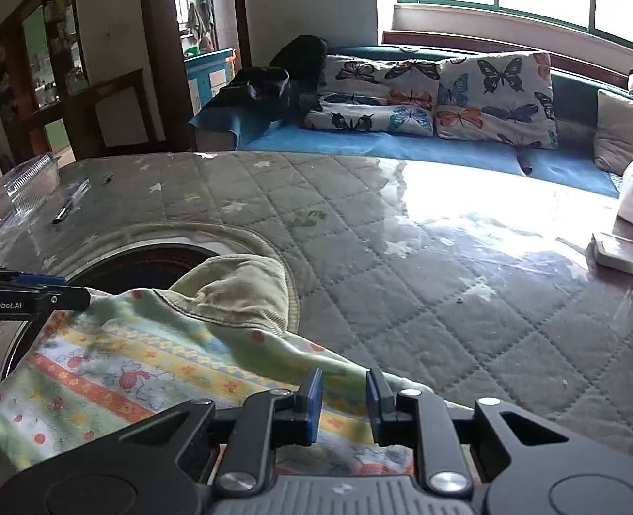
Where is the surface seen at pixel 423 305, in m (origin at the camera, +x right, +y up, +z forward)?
(0.072, -0.032, 0.236)

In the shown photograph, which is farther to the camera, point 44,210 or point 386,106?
point 386,106

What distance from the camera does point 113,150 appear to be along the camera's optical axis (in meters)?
2.777

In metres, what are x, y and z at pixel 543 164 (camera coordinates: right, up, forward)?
(0.905, 0.399, 1.225)

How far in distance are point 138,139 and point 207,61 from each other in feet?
3.380

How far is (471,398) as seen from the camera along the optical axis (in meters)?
0.174

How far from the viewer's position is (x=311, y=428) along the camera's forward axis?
87mm

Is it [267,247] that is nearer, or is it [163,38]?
[267,247]

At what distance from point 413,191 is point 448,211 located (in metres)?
0.050

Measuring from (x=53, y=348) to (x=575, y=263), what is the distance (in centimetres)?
43.4

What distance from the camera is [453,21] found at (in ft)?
6.262

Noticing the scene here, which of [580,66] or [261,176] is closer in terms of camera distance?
[261,176]

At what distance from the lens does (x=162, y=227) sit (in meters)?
0.361

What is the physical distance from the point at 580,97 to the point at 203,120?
1.759 metres

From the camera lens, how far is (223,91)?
140.4cm

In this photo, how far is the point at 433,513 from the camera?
0.146 feet

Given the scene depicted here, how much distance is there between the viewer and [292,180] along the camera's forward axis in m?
0.415
